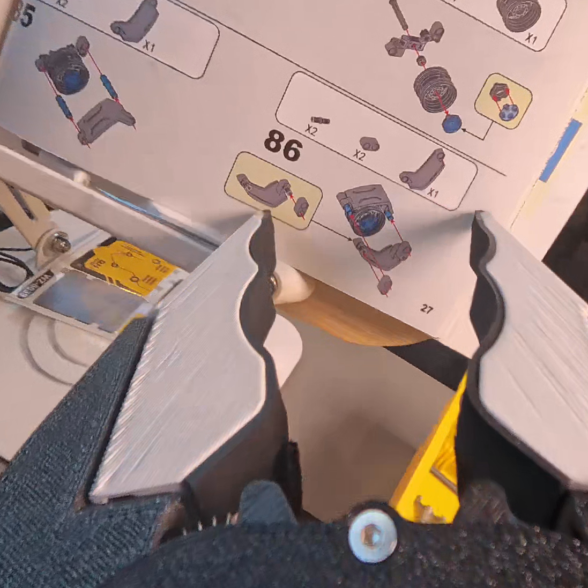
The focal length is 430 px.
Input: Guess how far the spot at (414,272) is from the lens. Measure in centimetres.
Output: 14.8 centimetres
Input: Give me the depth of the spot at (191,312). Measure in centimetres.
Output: 9.7 centimetres
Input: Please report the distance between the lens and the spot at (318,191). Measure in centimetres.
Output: 14.8 centimetres
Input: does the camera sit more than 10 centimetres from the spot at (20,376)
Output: yes
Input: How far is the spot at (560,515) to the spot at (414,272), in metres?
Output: 0.098 metres
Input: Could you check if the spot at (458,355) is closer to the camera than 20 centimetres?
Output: no
